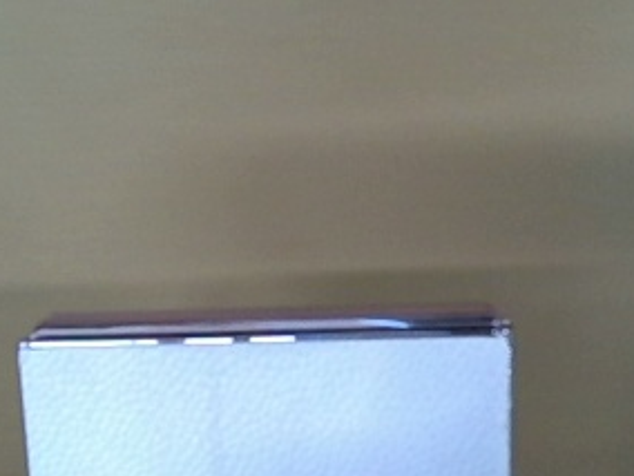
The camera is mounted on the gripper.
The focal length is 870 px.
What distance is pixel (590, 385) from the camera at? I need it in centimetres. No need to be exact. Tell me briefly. Around 23 cm.
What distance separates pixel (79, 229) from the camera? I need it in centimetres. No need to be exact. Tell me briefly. Looks like 22 cm.
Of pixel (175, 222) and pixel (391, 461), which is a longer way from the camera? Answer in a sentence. The farther one is pixel (175, 222).
